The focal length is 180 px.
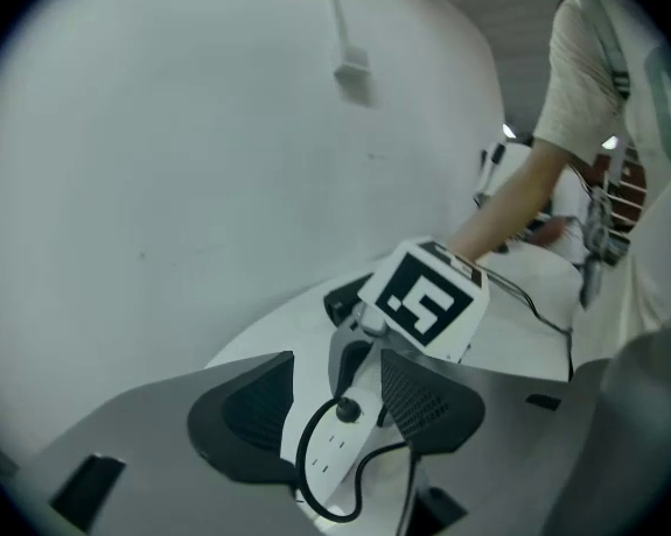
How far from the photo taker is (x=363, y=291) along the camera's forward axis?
13.7 centimetres

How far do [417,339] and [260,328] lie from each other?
0.326 metres

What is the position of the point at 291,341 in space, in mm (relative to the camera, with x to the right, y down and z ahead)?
(-82, 138, 310)

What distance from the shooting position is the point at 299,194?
0.364 metres

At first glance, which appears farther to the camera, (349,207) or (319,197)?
(349,207)

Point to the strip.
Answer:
(328, 448)

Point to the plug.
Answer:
(346, 408)

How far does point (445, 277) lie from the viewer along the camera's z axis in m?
0.094

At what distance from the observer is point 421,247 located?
0.105m

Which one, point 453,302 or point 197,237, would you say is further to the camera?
point 197,237

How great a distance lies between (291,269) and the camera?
16.31 inches

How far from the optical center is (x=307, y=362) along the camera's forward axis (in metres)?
0.269

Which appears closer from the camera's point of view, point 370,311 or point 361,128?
point 370,311

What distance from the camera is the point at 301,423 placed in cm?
18.6

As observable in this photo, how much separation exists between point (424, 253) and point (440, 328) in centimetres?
4.9

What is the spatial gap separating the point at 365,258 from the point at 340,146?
31.6 centimetres

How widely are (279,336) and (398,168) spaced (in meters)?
0.559

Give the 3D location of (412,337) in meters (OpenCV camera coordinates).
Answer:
(0.054, 0.049, 0.113)

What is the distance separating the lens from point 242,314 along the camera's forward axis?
1.254 feet
